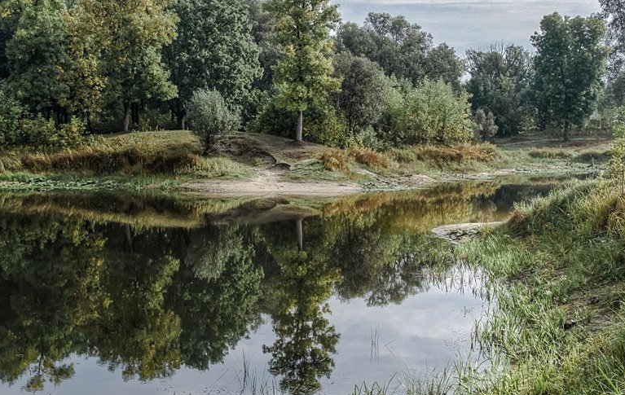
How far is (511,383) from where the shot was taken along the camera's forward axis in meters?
7.10

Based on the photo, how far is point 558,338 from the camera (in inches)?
355

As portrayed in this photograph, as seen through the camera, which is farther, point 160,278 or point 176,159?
point 176,159

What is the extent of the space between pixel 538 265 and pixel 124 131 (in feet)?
113

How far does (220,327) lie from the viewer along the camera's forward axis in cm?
1007

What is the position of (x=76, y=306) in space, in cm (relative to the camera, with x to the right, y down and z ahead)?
(-417, 192, 1083)

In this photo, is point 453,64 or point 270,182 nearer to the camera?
point 270,182

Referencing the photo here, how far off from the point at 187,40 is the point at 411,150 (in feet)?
57.8

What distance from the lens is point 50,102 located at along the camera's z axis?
40242 mm

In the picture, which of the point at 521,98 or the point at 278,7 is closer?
the point at 278,7

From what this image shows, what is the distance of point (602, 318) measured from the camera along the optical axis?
9.23m

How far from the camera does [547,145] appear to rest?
64.7 metres

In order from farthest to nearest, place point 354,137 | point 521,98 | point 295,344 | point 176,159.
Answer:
point 521,98 → point 354,137 → point 176,159 → point 295,344

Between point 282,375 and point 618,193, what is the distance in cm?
1040

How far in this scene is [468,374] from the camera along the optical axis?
26.1 feet

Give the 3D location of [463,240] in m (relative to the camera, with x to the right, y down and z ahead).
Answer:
(4.26, 1.24, 18.34)

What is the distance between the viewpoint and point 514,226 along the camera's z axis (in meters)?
18.5

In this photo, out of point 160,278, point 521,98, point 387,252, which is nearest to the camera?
point 160,278

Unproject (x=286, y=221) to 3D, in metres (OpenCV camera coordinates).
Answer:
(-0.98, 0.90, 23.13)

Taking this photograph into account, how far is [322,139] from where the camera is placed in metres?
42.8

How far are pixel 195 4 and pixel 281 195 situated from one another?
1824cm

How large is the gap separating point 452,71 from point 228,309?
68.4 metres

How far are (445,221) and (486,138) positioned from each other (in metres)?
44.8
